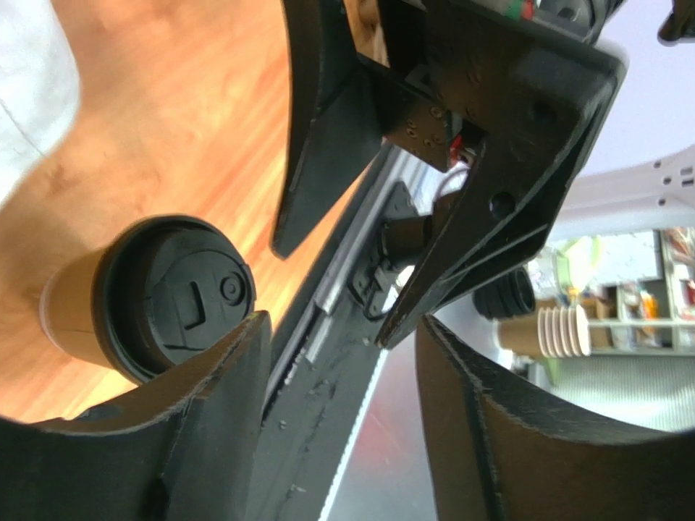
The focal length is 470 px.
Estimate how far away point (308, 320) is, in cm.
46.7
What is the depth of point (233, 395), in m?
0.096
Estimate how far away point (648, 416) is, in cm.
387.7
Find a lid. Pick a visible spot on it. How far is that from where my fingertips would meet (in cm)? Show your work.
Where the fingertips would meet: at (342, 324), depth ≈ 14.9 cm
Lid: at (175, 272), depth ≈ 22.0 cm
Forward = object depth - fingertip depth = 22.0 - 14.9 = 7.1 cm
Right of the fingertips ≈ -7.9 cm
Down from the fingertips ≈ -1.5 cm
Straight-line distance = √(forward² + right² + down²) = √(7.1² + (-7.9)² + (-1.5)²) = 10.7 cm
